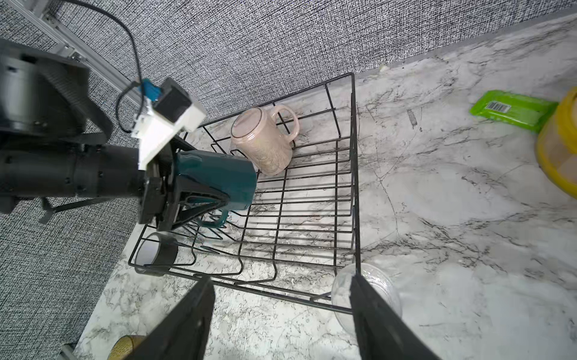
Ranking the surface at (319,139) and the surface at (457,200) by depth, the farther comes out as the surface at (319,139).
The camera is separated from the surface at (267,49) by 54 centimetres.
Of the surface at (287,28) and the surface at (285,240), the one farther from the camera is the surface at (287,28).
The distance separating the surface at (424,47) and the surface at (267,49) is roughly 37 centimetres.
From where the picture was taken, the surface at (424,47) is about 45 centimetres away.
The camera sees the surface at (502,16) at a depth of 38 centimetres.
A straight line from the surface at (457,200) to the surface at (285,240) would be 28 centimetres long.
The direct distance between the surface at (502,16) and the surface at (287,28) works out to 42 centimetres.
